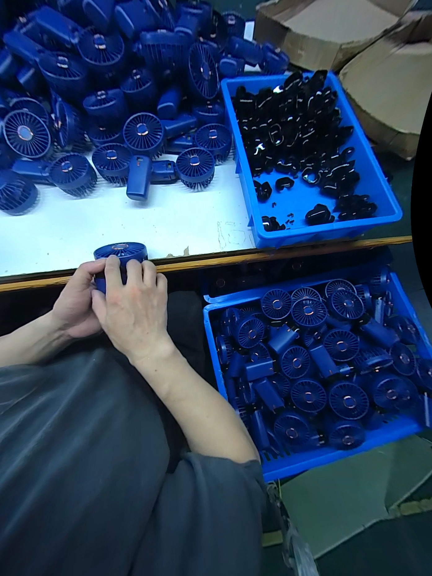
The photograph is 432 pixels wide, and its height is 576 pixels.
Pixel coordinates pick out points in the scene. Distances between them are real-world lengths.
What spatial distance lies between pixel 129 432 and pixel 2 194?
1.732ft

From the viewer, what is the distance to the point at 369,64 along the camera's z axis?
578 mm

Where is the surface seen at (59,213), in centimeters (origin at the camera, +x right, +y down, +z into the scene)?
(-36.1, -17.1, 42.5)

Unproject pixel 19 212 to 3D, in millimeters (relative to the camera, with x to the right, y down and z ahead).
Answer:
(-443, -171, 416)

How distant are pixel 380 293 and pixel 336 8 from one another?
1.097 m

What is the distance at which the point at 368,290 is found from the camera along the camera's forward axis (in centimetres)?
59.3

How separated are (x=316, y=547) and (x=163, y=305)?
0.702 metres

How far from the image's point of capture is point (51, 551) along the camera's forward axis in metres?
0.108

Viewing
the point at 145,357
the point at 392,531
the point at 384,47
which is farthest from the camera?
the point at 392,531

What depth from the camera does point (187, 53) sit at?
38.8 centimetres

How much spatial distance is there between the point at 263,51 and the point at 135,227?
2.066 ft

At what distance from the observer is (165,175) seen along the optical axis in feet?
1.405

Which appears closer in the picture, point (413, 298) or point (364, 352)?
point (364, 352)

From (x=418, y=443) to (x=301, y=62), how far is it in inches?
47.88

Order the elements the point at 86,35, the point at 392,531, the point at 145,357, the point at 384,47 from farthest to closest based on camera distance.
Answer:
the point at 392,531, the point at 384,47, the point at 86,35, the point at 145,357

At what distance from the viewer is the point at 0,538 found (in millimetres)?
105

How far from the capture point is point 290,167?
459mm

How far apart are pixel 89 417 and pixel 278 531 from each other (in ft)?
4.492

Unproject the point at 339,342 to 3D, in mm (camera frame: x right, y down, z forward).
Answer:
(340, 151, 508)

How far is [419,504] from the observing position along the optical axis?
100.6 centimetres

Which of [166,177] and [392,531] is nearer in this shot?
[166,177]

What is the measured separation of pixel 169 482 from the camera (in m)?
0.189

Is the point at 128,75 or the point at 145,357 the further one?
the point at 128,75
